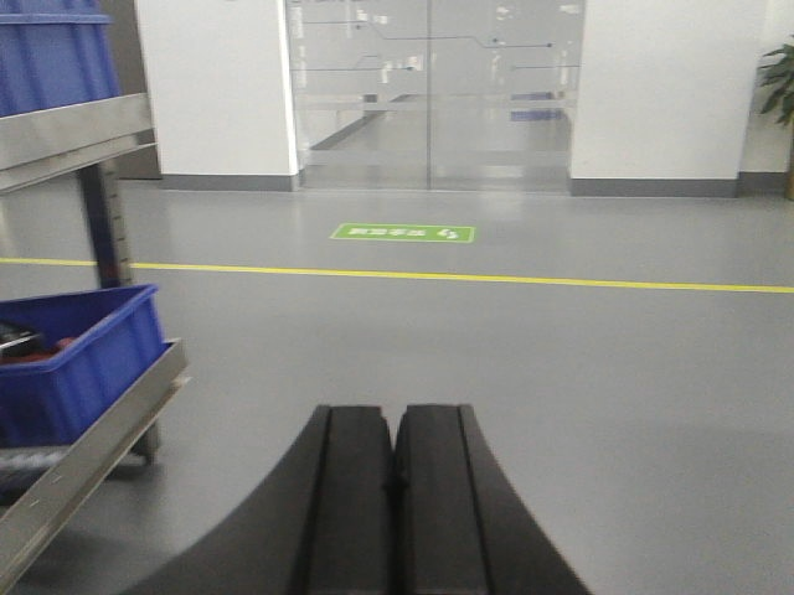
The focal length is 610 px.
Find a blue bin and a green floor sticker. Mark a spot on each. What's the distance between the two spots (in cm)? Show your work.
Blue bin: at (81, 361), depth ~ 108.1 cm
Green floor sticker: at (405, 231), depth ~ 317.0 cm
Gap in the image plane ~ 72.8 cm
Depth gap = 317.0 - 108.1 = 208.9 cm
Total distance = sqrt(gap in the image plane**2 + depth gap**2) = sqrt(72.8**2 + 208.9**2) = 221.2 cm
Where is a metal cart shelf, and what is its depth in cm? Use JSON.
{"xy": [98, 428], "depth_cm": 108.3}
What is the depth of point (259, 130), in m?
3.87
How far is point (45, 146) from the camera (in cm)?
91.4
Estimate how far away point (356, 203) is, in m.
3.69
